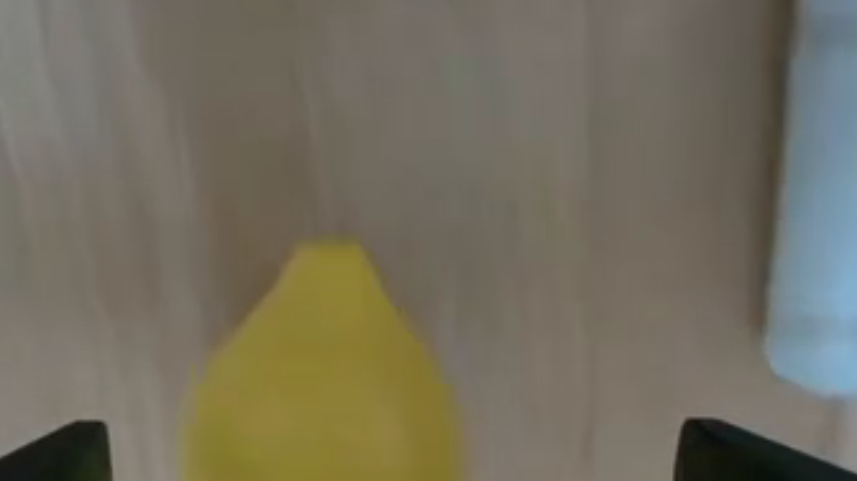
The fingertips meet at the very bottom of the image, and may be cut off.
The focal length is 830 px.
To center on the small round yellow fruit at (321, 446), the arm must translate left.
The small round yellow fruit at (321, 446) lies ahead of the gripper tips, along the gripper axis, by 0.6 cm.
